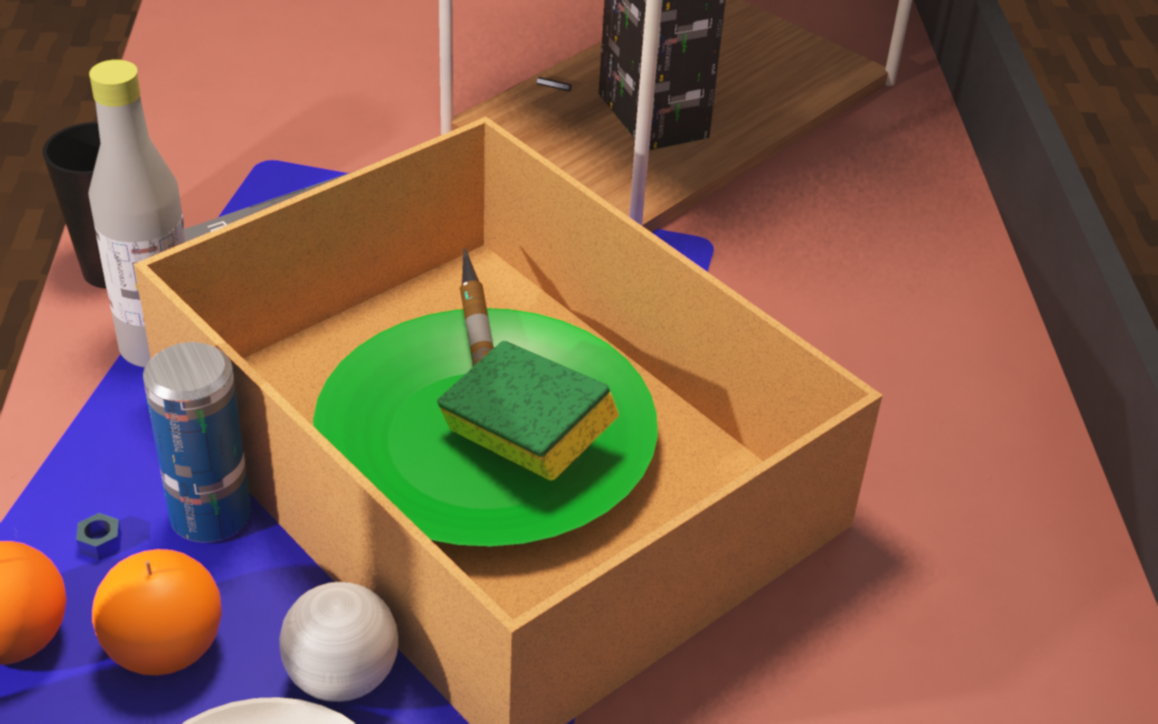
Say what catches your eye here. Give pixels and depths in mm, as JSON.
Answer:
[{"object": "bottle", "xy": [129, 200], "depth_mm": 1063}, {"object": "nut", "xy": [95, 528], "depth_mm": 1030}]

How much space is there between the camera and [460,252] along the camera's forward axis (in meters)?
1.266

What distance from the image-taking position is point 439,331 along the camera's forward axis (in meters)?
1.171

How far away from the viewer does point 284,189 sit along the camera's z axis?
1332mm

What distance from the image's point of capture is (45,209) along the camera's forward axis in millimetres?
2573

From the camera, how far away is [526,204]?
1.206 metres

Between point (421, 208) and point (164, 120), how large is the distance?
33.1 centimetres

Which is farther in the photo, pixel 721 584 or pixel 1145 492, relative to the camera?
pixel 1145 492

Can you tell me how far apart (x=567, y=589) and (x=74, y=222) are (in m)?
0.540

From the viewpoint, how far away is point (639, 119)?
47.79 inches

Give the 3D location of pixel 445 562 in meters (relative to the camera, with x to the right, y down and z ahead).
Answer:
(-0.074, 0.111, 0.872)

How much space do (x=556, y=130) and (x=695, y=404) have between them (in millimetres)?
356

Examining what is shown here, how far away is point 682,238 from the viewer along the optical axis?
130.5 centimetres

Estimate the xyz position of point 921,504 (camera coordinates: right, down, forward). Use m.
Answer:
(0.236, 0.098, 1.091)

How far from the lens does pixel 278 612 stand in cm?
99.3

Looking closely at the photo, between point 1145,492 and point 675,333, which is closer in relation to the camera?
point 1145,492

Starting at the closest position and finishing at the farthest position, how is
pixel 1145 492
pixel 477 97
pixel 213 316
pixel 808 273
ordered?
pixel 1145 492
pixel 213 316
pixel 808 273
pixel 477 97

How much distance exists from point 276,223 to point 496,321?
7.02 inches
